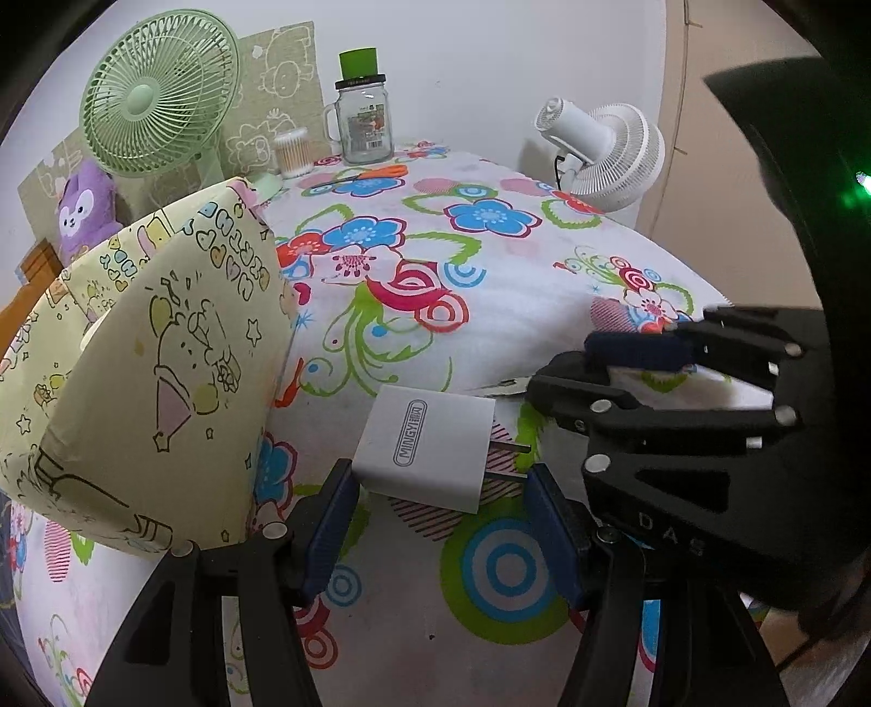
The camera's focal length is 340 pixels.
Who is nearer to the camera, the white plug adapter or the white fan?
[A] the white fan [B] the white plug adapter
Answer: [B] the white plug adapter
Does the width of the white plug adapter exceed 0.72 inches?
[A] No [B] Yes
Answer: [B] Yes
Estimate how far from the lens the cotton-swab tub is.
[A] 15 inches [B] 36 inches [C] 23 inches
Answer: [A] 15 inches
